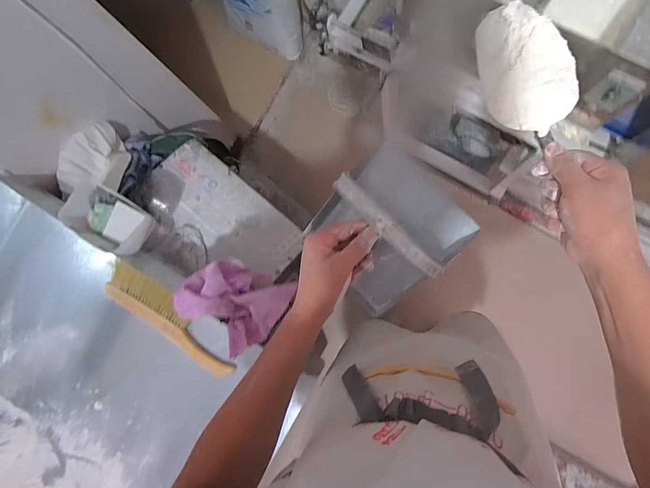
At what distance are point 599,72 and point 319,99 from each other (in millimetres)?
1224

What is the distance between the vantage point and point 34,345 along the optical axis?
872mm

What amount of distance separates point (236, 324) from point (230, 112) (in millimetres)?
1186

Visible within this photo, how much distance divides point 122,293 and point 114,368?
172 millimetres

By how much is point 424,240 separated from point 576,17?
0.613m

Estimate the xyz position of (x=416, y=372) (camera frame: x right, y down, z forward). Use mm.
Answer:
(140, 194, 544)

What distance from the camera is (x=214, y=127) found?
1444 mm

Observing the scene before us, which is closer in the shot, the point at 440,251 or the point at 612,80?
the point at 440,251

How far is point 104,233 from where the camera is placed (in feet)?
2.483

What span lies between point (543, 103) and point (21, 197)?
3.445 ft

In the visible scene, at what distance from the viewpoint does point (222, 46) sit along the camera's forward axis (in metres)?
1.989

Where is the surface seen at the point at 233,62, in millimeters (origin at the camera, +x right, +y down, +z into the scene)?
(-528, -1050, 2051)

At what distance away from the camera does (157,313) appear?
2.561ft

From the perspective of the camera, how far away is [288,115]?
66.87 inches

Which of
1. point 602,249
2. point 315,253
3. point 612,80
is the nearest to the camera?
point 602,249

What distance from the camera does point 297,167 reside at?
1.724m

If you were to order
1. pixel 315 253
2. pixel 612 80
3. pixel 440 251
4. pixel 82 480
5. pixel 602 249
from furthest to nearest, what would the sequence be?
pixel 82 480, pixel 612 80, pixel 440 251, pixel 315 253, pixel 602 249

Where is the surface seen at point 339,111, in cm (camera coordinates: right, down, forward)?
(7.1, -62.5, 165.7)

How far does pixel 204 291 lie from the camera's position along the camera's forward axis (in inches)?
25.80

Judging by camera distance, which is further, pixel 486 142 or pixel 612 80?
pixel 486 142

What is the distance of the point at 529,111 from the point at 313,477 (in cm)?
44.6

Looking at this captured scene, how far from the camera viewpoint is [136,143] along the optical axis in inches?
40.03
